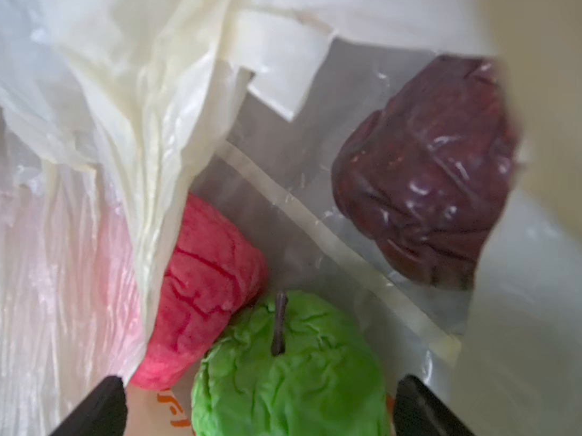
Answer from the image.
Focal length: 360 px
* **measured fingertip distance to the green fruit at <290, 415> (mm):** 7
